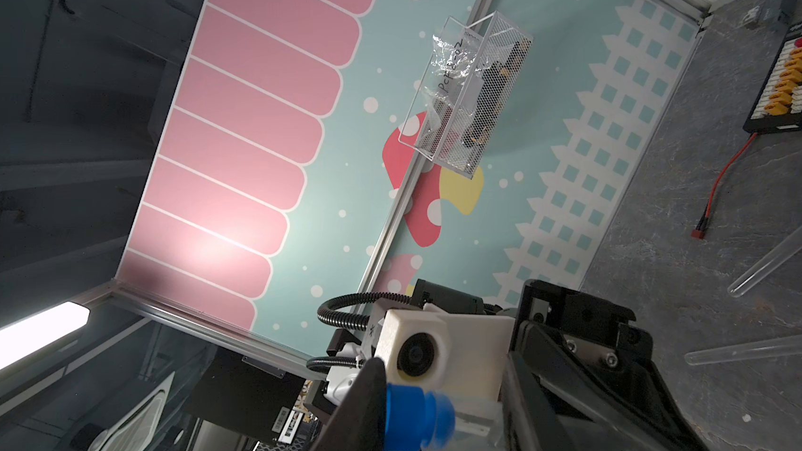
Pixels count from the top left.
the tube located at (x=781, y=345) approach-axis distance ahead of gripper: 6.6 inches
the tube located at (x=781, y=345) L/R of the fingertips: Right
